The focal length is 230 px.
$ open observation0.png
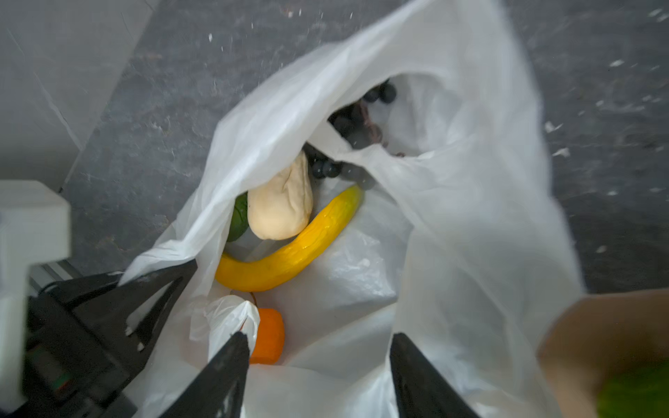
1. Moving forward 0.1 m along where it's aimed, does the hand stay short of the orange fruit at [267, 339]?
no
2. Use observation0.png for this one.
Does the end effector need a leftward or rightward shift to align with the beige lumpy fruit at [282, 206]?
left
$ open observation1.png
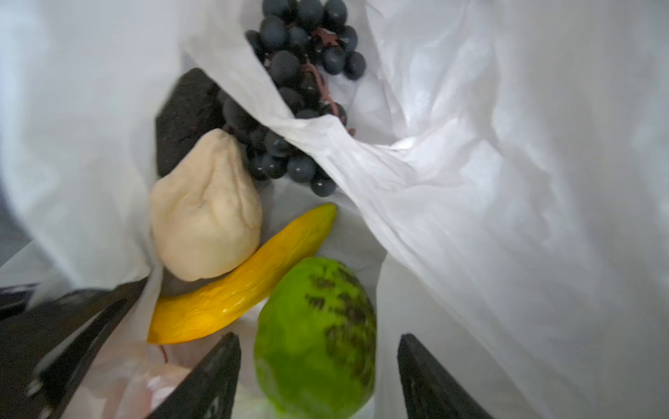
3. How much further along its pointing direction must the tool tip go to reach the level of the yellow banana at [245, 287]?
0.054 m
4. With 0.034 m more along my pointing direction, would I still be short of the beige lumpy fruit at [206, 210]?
yes
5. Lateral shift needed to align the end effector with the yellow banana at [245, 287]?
0.047 m to the left
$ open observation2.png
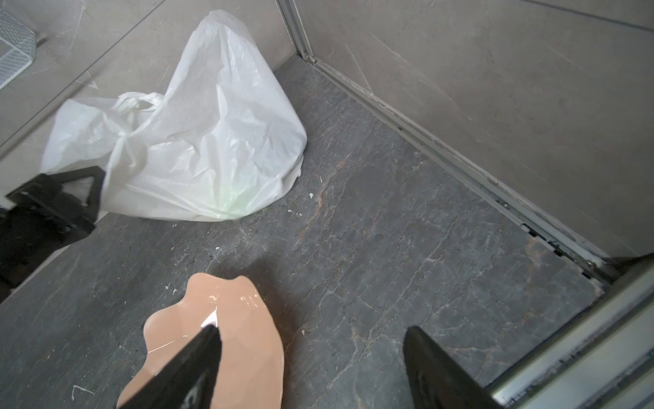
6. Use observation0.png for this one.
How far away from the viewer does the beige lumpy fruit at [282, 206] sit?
0.219 m
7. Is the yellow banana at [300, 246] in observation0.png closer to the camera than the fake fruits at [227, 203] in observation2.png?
yes
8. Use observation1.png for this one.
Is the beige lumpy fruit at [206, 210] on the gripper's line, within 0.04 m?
no
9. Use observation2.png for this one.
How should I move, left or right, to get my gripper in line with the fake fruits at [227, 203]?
left
